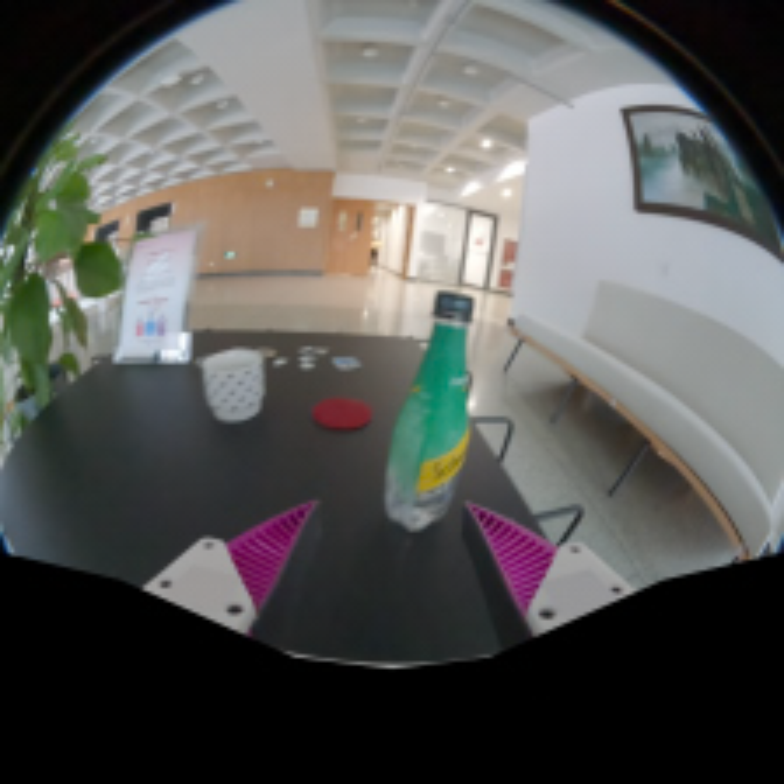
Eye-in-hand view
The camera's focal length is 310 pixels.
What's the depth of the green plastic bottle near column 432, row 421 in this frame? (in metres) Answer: Around 0.226 metres.
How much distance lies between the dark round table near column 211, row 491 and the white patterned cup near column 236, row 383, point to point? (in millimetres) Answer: Close to 157 millimetres.
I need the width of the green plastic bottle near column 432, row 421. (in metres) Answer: About 0.052 metres, judging by the image.
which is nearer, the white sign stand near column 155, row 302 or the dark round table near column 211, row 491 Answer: That's the dark round table.
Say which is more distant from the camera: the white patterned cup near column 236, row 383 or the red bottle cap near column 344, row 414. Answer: I'd go with the red bottle cap.
